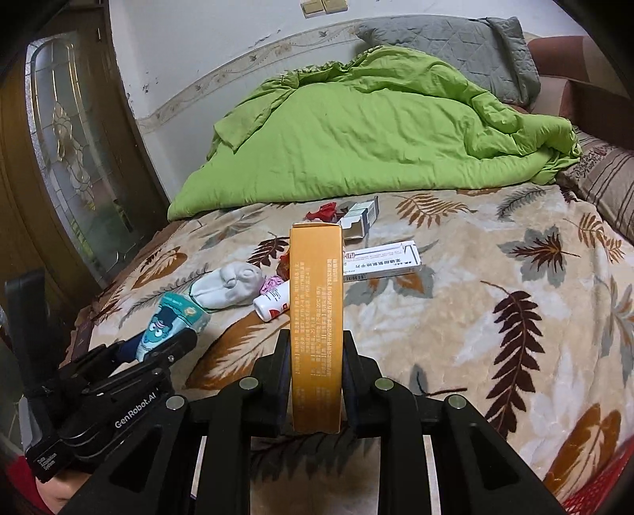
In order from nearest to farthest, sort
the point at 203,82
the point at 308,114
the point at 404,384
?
the point at 404,384
the point at 308,114
the point at 203,82

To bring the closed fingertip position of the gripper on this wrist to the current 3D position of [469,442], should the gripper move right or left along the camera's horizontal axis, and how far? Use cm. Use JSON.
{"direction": "right", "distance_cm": 4.6}

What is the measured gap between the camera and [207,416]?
68 millimetres

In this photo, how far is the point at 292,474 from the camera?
5.41 inches

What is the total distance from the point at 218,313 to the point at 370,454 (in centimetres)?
25.7

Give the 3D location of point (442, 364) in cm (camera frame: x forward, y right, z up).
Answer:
(17.4, 10.9, -7.6)

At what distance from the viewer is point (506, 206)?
13.60 inches

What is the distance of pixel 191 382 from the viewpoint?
0.733 ft

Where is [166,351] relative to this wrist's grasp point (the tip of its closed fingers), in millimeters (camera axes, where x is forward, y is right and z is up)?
(19, -108, -20)

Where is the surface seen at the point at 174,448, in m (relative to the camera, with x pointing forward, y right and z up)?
(0.049, -0.041, -0.051)

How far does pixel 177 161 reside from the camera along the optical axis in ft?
3.42

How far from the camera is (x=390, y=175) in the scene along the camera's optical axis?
490 millimetres

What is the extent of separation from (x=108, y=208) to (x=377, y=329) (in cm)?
117.1

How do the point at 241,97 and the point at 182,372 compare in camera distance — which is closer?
the point at 182,372

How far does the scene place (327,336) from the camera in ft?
0.34

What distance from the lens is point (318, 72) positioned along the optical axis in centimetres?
60.4

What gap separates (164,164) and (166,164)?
0.01 meters

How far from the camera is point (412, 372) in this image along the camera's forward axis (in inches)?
7.01

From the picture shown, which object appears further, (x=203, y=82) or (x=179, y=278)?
(x=203, y=82)

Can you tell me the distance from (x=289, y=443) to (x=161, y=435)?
13.3 centimetres

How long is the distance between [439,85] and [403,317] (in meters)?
0.69

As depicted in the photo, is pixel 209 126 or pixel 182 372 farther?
pixel 209 126

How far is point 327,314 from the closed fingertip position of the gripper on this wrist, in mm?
33

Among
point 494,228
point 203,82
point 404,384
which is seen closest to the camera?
point 404,384

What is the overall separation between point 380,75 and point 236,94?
60.7 cm

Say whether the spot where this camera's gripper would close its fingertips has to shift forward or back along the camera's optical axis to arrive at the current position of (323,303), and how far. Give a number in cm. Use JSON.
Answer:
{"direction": "back", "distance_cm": 2.6}

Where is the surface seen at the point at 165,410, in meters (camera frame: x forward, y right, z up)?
(0.062, -0.050, -0.047)
